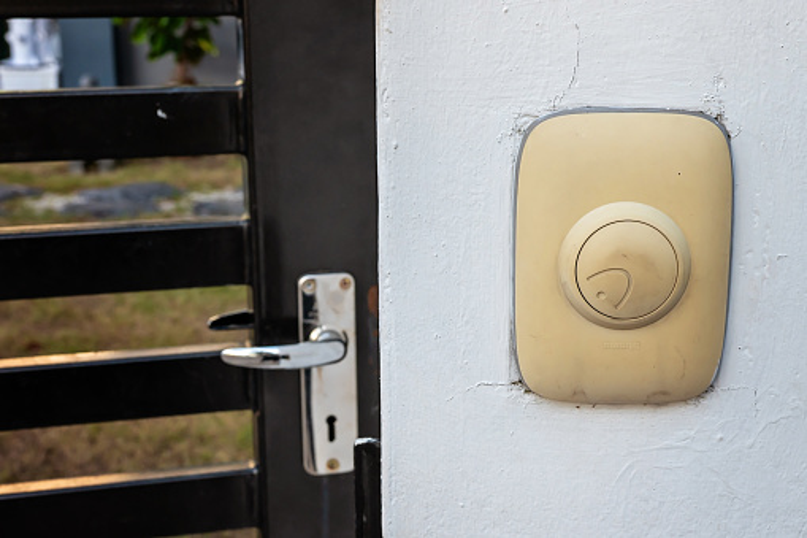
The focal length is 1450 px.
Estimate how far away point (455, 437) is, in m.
0.745
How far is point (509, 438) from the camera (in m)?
0.744
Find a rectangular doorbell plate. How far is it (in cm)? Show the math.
Position in the image: (623, 256)
Edge pixels: (611, 402), (633, 113)
Apparent span = √((633 − 611)² + (402 − 113)²) = 290 px
Physical span ≈ 14.4 cm
Depth = focal length × physical span / apparent span = 1450 × 14.4 / 290 = 72.0 cm
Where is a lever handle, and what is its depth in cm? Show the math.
Position in the image: (292, 353)
Edge pixels: (224, 361), (346, 346)
Apparent span = √((346 − 224)² + (361 − 346)²) = 123 px
Physical span ≈ 8.1 cm
Depth = focal length × physical span / apparent span = 1450 × 8.1 / 123 = 95.5 cm
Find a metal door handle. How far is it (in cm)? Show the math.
Position in the image: (309, 361)
Edge pixels: (303, 275), (332, 473)
Apparent span = √((332 − 303)² + (473 − 275)²) = 200 px
Physical span ≈ 13.6 cm
Depth = focal length × physical span / apparent span = 1450 × 13.6 / 200 = 98.6 cm
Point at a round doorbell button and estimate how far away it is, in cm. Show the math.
Position in the image: (623, 265)
Edge pixels: (562, 283), (688, 248)
Apparent span = √((688 − 562)² + (283 − 248)²) = 131 px
Physical span ≈ 6.5 cm
Depth = focal length × physical span / apparent span = 1450 × 6.5 / 131 = 71.9 cm
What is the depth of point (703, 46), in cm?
71.8
